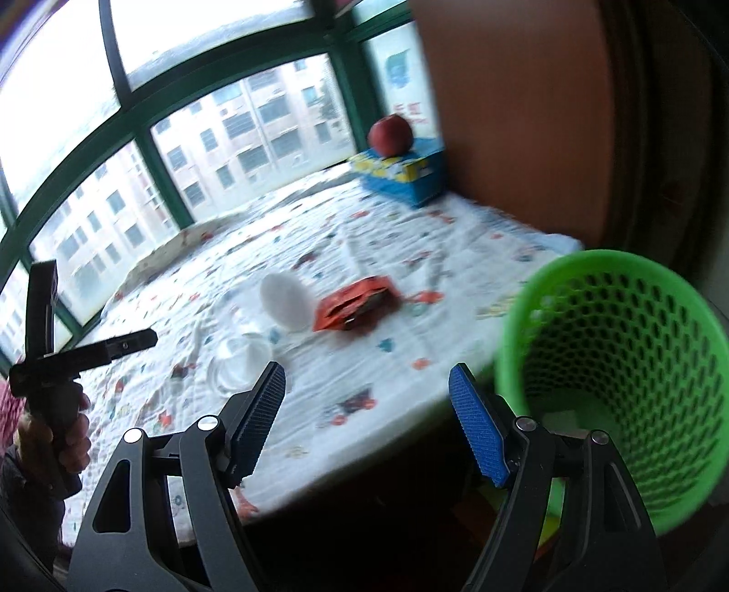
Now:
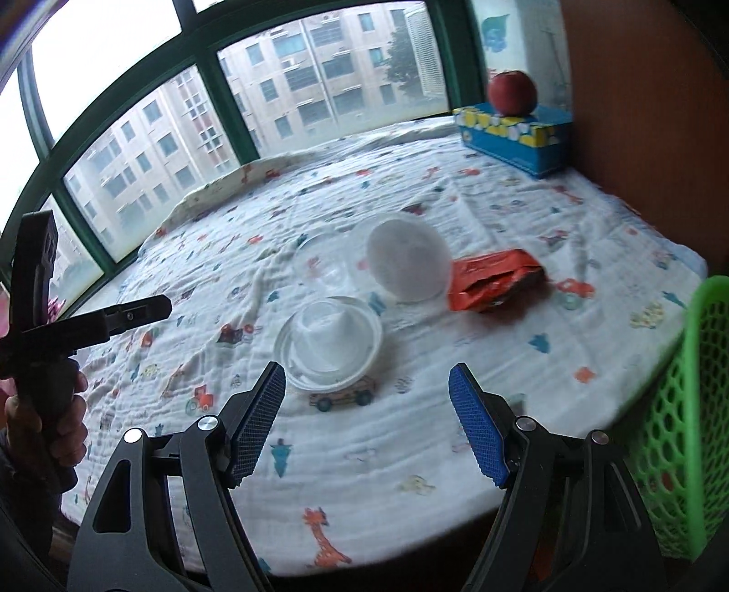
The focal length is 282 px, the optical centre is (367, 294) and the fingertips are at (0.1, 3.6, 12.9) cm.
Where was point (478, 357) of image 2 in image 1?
[339, 362]
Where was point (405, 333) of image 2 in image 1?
[292, 353]
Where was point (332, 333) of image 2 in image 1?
[243, 360]
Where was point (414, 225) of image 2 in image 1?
[284, 276]
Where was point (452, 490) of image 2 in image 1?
[319, 453]
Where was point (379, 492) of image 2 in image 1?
[274, 460]
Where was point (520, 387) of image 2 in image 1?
[367, 379]
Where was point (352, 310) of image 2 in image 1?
[255, 342]
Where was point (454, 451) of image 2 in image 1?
[320, 427]
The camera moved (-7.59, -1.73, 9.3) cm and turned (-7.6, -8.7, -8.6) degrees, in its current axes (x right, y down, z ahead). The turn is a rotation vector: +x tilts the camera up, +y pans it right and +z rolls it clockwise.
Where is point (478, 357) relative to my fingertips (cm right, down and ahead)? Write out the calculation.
Same point in image 1: (339, 362)
Lens distortion: too large to triangulate
Estimated depth ~ 19.5 cm
Right of the camera ~ 8.3 cm
Down from the camera ~ 4.7 cm
From the fingertips = (right, down, depth) - fingertips = (8.3, 4.7, 19.5) - (0.1, 3.6, 12.9) = (8.2, 1.1, 6.6) cm
If I closed now, would that point be between the fingertips? no
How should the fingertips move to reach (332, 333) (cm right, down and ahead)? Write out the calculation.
Same point in image 1: (243, 360)
Lens distortion: too large to triangulate
Estimated depth ~ 24.4 cm
Right of the camera = (x - centre x) * depth / focal length = (332 - 367) * 24.4 / 282 = -3.0 cm
Down from the camera = (y - centre y) * depth / focal length = (333 - 294) * 24.4 / 282 = 3.4 cm
From the fingertips = (right, down, depth) - fingertips = (-3.0, 3.4, 24.4) - (0.1, 3.6, 12.9) = (-3.1, -0.2, 11.5) cm
If I closed now, would that point be between the fingertips? no
